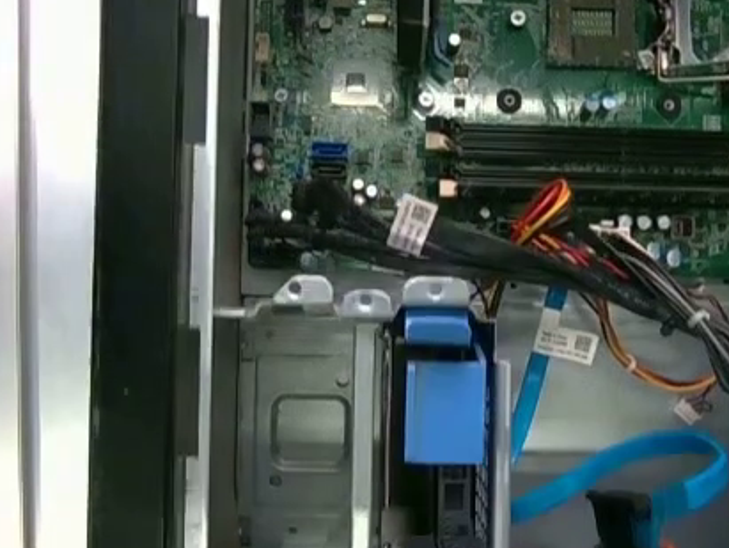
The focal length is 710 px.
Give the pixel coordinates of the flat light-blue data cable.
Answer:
(616, 458)

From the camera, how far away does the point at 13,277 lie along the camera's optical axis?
1.147 ft

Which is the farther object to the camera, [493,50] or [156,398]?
[493,50]

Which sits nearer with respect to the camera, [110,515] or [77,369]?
[110,515]

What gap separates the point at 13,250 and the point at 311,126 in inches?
6.27

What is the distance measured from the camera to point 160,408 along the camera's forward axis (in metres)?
0.166

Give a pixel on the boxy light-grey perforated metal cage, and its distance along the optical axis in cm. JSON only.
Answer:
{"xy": [300, 433], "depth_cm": 33.5}

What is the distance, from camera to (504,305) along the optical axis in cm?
33.5

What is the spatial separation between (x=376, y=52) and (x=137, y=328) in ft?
0.686

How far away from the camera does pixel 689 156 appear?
0.316 m

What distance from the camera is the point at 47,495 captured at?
34.4 centimetres

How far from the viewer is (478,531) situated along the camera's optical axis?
7.34 inches

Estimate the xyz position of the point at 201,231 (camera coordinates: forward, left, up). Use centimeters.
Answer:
(17.5, 4.0, 1.0)

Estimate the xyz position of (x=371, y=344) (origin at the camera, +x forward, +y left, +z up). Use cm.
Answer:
(18.5, -0.2, -1.9)

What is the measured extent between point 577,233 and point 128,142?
0.180 meters

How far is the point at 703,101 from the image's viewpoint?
325mm

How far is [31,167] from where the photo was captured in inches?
13.84

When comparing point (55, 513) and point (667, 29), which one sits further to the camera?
point (55, 513)
